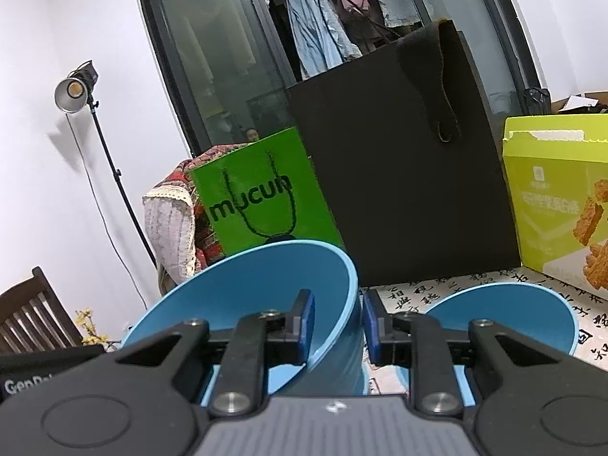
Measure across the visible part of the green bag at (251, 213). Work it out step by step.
True size: about 17.4 cm
Edge pixels: (213, 229), (318, 186)
Size in pixels = sqrt((318 - 213)^2 + (229 - 186)^2) = 113 px
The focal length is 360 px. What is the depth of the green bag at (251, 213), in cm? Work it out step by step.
Depth = focal length * true size / size in pixels = 360 * 17.4 / 113 = 55.4 cm
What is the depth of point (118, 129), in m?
1.61
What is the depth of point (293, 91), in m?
0.50
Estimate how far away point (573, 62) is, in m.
2.09
